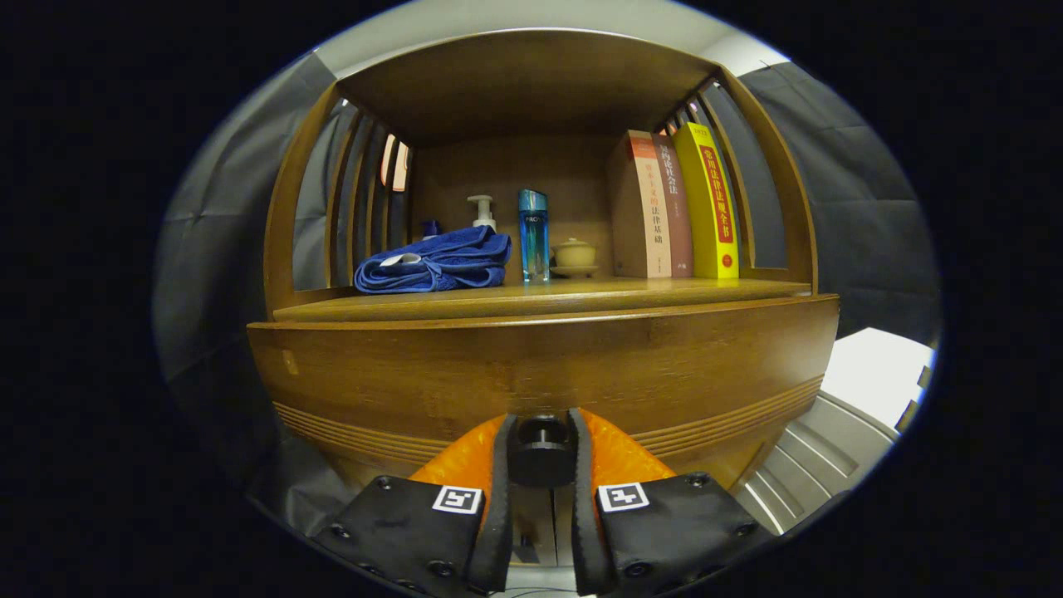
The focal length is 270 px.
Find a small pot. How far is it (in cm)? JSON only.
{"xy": [574, 254], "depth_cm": 49.1}
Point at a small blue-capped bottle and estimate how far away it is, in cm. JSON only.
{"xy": [529, 198], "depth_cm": 49.5}
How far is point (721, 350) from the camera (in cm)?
17.7
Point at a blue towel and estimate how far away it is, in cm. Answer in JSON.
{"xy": [455, 260], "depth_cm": 31.1}
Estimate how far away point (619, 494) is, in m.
0.066
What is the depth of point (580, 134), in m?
0.525
